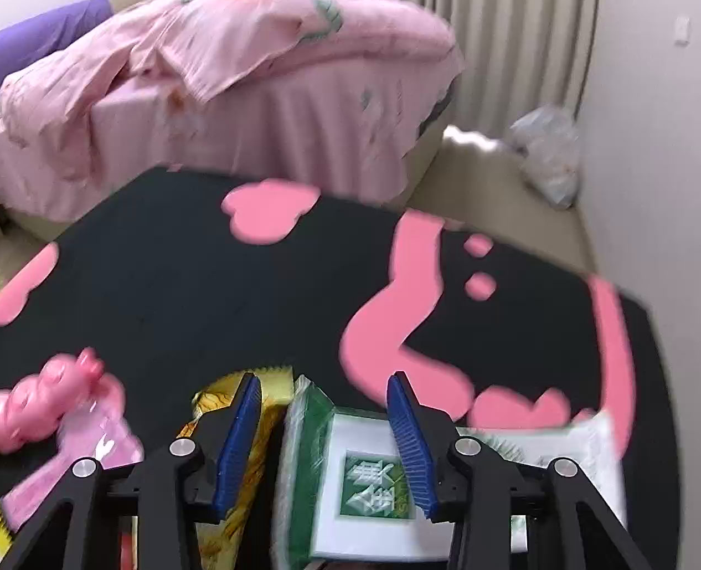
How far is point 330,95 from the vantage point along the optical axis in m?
0.36

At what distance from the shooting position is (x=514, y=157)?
1.70 metres

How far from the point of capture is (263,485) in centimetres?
12.4

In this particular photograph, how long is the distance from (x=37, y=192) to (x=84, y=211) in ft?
1.15

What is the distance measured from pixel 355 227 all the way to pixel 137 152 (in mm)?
387

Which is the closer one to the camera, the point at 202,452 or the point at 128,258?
the point at 202,452

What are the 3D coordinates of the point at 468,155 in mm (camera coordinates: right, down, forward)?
(626, -677, 1642)

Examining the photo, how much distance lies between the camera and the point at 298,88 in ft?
1.07

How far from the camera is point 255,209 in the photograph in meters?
0.26

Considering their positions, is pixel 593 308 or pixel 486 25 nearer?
pixel 593 308

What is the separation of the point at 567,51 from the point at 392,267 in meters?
2.01

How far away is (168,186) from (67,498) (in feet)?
0.95

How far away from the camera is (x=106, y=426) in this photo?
127 mm

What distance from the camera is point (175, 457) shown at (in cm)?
6.6

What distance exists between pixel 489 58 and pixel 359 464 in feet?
6.77

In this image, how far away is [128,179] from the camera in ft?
1.50

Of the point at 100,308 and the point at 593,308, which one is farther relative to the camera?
the point at 593,308

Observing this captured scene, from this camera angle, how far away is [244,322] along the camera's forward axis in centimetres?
18.4

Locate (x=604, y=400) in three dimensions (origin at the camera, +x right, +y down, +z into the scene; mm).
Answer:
(166, 72, 166)

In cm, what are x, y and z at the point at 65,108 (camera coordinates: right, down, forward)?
(-45.4, -29.8, 35.4)

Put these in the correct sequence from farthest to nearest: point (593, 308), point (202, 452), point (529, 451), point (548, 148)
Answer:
point (548, 148) > point (593, 308) > point (529, 451) > point (202, 452)

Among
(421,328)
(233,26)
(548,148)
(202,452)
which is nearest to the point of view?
(202,452)

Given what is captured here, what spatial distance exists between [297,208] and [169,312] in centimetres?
12.9
